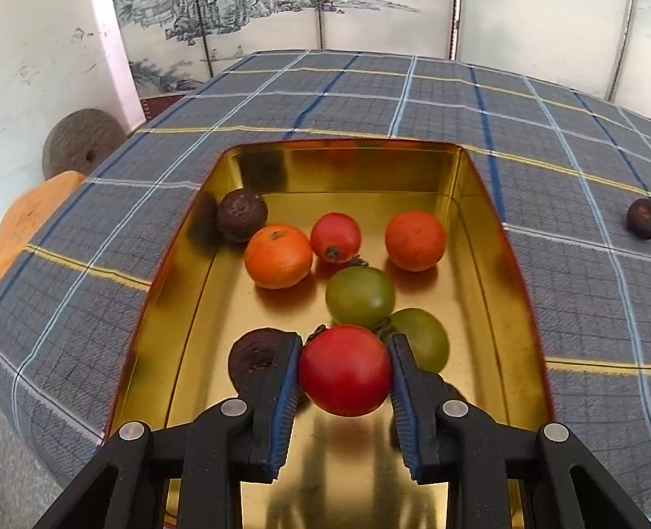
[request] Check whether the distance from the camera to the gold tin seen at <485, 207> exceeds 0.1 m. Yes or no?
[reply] Yes.
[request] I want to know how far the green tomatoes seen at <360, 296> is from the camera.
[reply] 16.8 cm.
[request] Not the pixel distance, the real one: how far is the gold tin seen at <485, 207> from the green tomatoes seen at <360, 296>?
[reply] 9.4 cm.
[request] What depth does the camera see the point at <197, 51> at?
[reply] 115.3 cm.
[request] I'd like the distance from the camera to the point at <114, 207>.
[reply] 28.8 cm.
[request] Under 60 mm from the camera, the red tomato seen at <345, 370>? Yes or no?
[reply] No.
